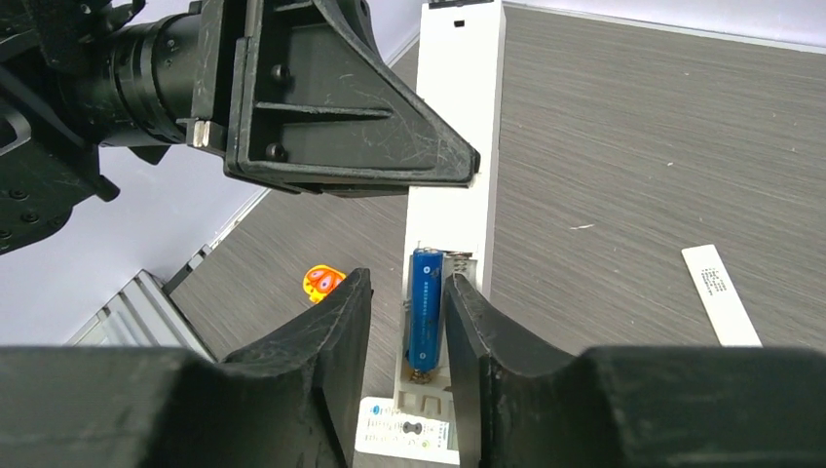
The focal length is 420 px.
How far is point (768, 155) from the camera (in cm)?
43.7
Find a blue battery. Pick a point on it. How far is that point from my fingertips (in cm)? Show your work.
Where the fingertips would meet: pixel (406, 283), depth ≈ 14.9 cm
Blue battery: pixel (426, 262), depth ≈ 14.4 cm
Forward = object depth - fingertip depth = 14.4 - 14.9 = -0.5 cm
Right of the fingertips ≈ 0.7 cm
Down from the fingertips ≈ -0.8 cm
Distance = √(forward² + right² + down²) = √((-0.5)² + 0.7² + (-0.8)²) = 1.2 cm
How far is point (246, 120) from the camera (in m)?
0.149
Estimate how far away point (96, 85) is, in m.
0.187
